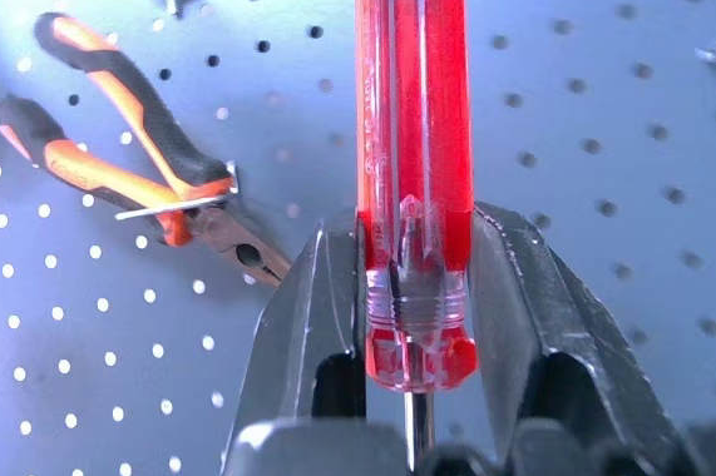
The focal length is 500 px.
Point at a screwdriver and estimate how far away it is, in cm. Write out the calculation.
Position in the image: (414, 130)
Opposite edges: (357, 208), (473, 205)
Size in pixels = sqrt((473 - 357)**2 + (208 - 205)**2) = 116 px
Real size ~ 2.3 cm
Distance = focal length * real size / size in pixels = 500 * 2.3 / 116 = 9.9 cm
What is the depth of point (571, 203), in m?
0.188
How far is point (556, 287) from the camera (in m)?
0.071
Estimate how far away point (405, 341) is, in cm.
9.9
